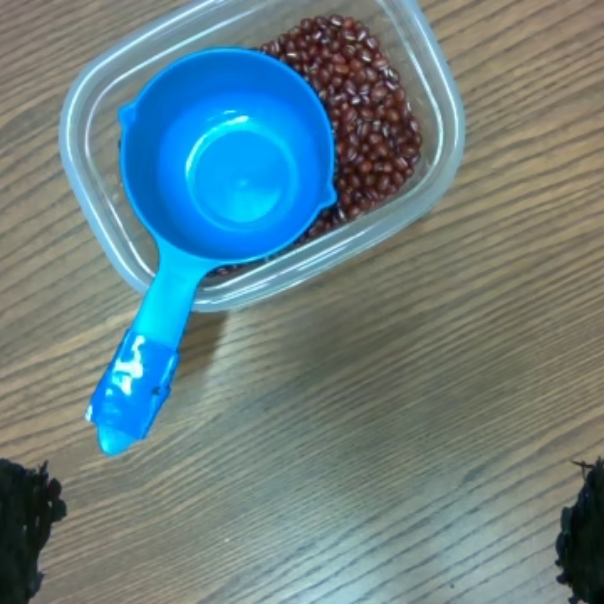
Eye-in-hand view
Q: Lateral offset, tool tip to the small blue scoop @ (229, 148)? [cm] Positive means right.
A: -4.3
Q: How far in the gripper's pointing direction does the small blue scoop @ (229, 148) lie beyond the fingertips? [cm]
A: 19.5
